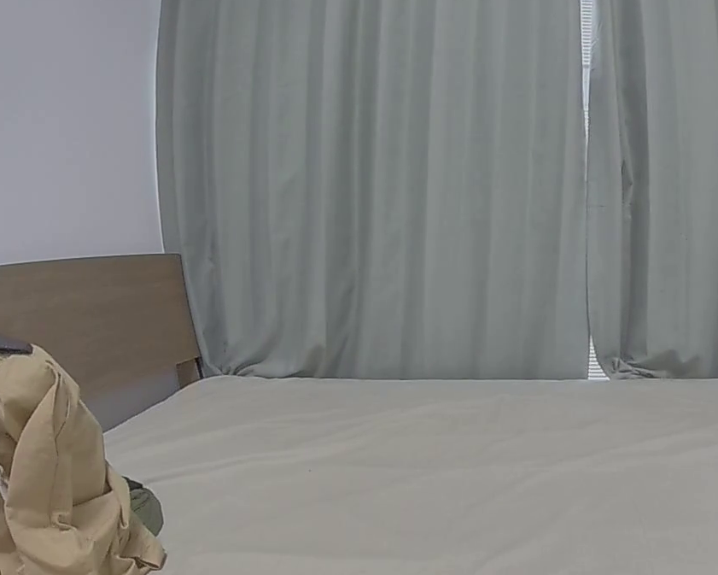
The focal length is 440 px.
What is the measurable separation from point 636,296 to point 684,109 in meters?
0.61

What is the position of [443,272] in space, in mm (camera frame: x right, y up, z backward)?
(267, 54, -1436)

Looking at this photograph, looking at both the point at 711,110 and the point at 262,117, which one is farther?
the point at 262,117

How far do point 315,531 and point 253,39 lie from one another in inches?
64.73

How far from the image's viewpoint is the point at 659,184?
1.14m

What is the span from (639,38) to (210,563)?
1668mm

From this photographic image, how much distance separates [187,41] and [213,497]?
5.291 ft

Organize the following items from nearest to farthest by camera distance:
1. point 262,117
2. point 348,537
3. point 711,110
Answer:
point 348,537, point 711,110, point 262,117

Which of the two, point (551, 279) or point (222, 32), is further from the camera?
point (222, 32)

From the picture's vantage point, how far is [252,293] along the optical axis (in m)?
1.69

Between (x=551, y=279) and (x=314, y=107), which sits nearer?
(x=551, y=279)

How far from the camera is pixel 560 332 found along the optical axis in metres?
1.31

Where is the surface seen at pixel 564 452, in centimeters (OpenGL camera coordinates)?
(39.0, -31.0, -74.6)

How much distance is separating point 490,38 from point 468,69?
126 millimetres

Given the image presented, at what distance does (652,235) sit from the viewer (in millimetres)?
1161

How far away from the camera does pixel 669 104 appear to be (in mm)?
1118

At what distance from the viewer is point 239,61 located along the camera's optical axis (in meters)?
1.63

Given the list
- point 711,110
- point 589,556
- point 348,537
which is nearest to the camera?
point 589,556

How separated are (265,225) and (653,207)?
1.28m

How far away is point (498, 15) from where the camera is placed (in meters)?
1.32

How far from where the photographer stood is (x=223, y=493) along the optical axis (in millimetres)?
761

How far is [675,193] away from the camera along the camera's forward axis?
1.13m

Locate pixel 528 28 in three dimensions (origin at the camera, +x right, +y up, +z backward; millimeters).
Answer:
(478, 853, -1304)
